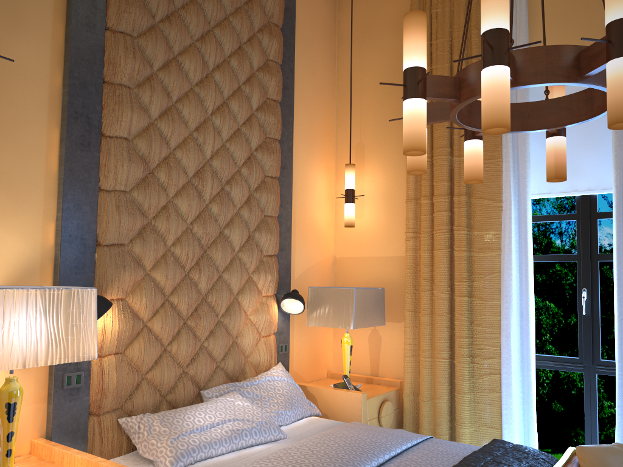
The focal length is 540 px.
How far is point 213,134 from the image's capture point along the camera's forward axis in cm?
349

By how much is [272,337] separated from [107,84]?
2033mm

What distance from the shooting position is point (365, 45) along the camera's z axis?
479cm

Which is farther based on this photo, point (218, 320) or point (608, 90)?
point (218, 320)

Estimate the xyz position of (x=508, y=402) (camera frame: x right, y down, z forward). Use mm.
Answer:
(1362, 1094, 3732)

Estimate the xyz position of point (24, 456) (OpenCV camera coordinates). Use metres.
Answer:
(-1.34, 0.99, 2.53)

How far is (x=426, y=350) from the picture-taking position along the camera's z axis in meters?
4.04

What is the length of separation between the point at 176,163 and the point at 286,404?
168 centimetres

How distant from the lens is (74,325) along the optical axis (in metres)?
2.14

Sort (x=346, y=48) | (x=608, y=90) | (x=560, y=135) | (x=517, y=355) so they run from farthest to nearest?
(x=346, y=48)
(x=517, y=355)
(x=560, y=135)
(x=608, y=90)

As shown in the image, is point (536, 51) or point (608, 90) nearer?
point (608, 90)

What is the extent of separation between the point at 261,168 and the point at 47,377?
1.97m

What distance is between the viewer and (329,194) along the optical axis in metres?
4.80

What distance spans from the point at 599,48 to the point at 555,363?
283 cm

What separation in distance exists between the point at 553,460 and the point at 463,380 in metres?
1.09

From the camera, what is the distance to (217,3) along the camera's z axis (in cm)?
355

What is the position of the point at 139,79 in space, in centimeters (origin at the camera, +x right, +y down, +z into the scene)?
(-98, -94, 305)

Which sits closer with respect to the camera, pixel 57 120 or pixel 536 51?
pixel 536 51

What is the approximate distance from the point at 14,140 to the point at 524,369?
3422mm

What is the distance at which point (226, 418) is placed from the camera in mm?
3035

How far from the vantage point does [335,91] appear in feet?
16.2

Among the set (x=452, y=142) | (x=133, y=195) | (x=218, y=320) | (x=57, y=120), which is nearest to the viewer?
(x=57, y=120)

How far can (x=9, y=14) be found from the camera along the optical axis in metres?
2.55
